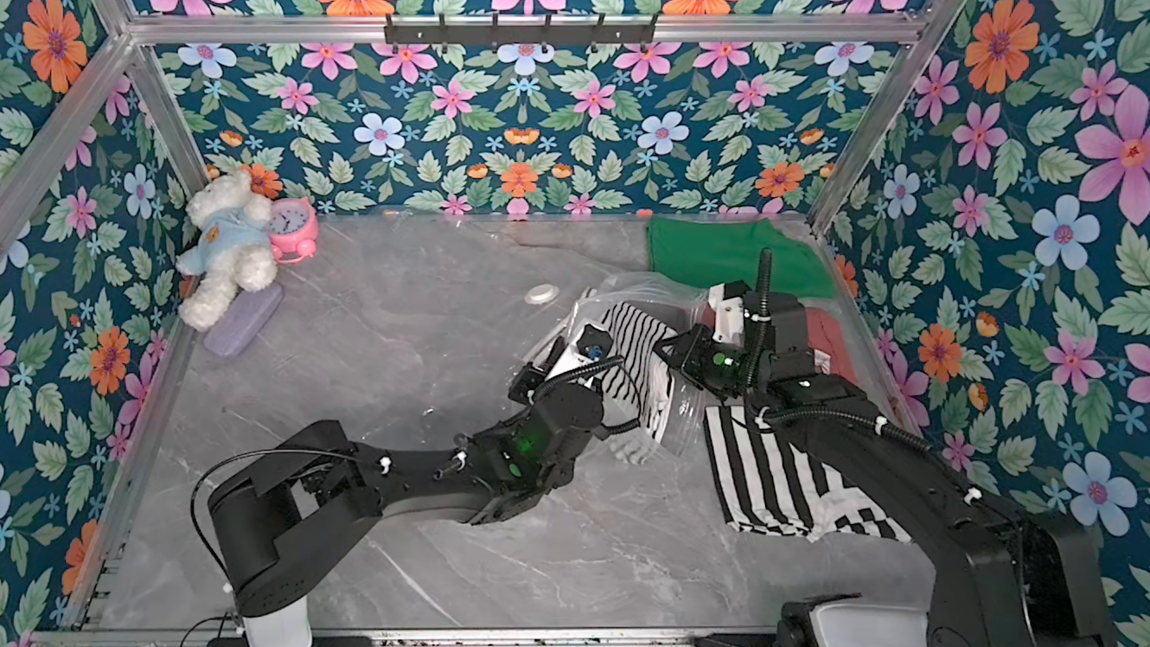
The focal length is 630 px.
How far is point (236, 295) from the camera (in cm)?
107.1
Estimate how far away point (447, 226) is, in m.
1.211
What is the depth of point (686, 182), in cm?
120.4
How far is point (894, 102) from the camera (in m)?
1.031
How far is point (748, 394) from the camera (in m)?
0.674
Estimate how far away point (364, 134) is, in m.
1.110
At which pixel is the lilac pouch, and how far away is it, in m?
(247, 312), 1.045 m
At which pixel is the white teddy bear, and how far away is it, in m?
(232, 248), 1.078 m
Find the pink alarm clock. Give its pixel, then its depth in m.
(294, 224), 1.188 m
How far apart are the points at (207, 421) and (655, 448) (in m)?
0.662
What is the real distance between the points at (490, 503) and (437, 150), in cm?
70.0
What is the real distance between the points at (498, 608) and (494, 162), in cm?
72.9
